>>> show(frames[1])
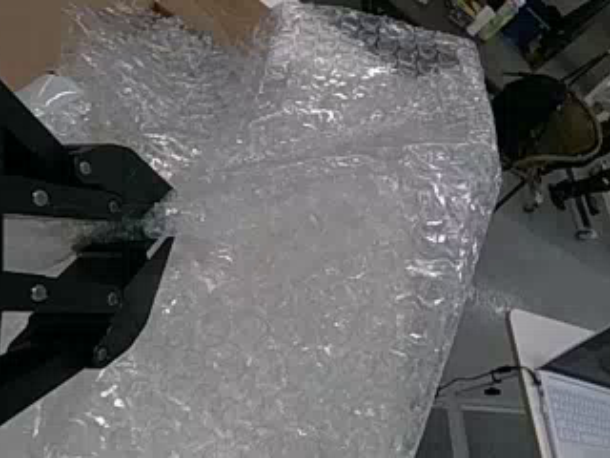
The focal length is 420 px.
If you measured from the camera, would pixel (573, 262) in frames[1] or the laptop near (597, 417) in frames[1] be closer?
laptop near (597, 417) in frames[1]

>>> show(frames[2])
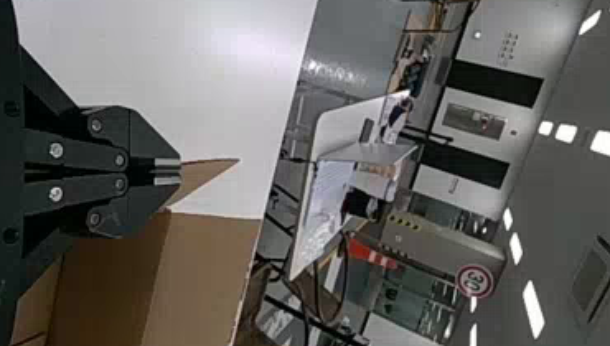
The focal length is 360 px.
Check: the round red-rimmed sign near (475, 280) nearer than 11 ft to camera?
no

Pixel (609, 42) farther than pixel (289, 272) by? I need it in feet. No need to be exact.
15

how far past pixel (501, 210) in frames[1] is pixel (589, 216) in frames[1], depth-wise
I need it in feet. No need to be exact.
2

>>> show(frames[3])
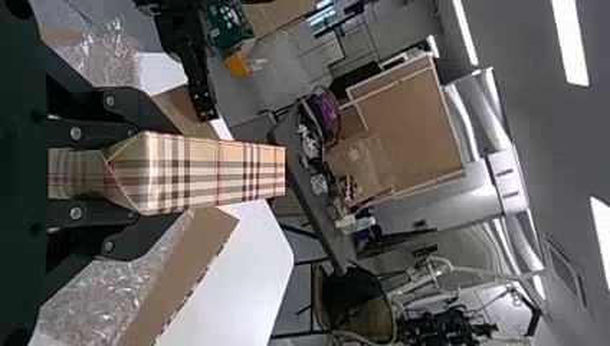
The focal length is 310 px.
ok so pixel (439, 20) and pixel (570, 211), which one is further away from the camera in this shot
pixel (439, 20)

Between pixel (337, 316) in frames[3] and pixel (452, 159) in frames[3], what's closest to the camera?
pixel (337, 316) in frames[3]

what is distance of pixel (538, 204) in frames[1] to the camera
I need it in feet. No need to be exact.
9

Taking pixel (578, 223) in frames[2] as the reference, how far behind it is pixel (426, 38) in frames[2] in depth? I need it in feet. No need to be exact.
2

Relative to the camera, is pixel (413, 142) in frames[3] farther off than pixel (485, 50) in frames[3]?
no

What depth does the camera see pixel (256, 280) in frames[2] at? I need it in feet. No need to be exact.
6

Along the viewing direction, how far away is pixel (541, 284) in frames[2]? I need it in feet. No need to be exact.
16

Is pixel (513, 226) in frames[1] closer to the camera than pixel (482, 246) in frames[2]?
yes

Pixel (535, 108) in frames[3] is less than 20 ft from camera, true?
yes

